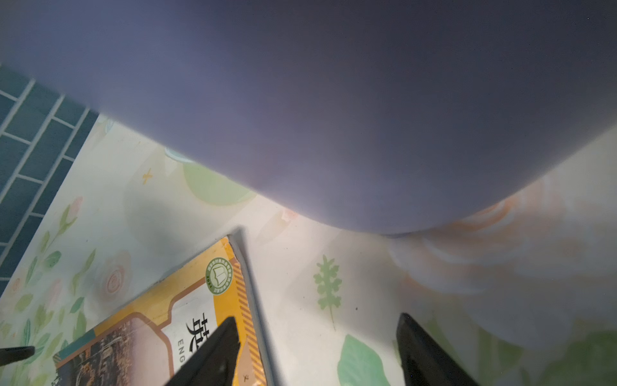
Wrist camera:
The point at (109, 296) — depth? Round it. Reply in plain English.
Along the camera's viewing axis, the point at (109, 296) is 10 inches out.
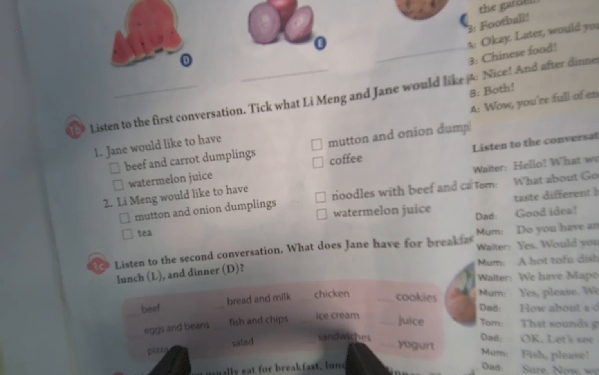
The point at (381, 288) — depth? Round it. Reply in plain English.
Along the camera's viewing axis, the point at (381, 288) is 4 inches out.
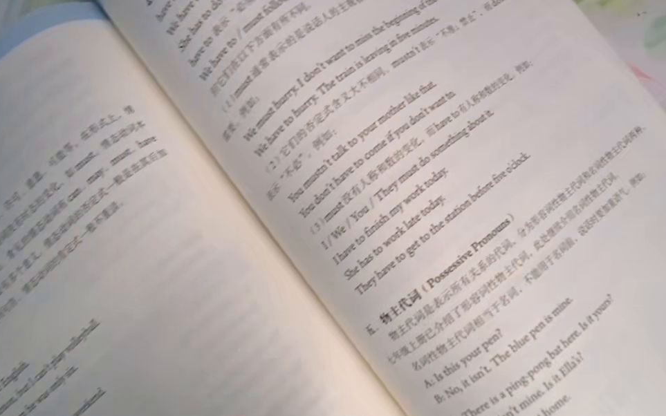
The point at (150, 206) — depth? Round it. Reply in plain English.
Along the camera's viewing axis, the point at (150, 206) is 7 inches out.
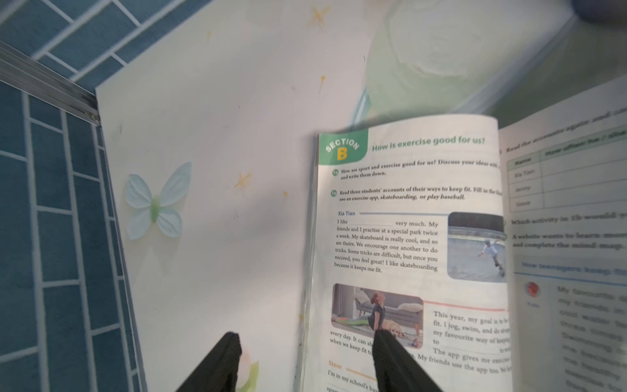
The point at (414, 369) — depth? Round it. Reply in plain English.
Along the camera's viewing axis, the point at (414, 369) is 3 inches out.
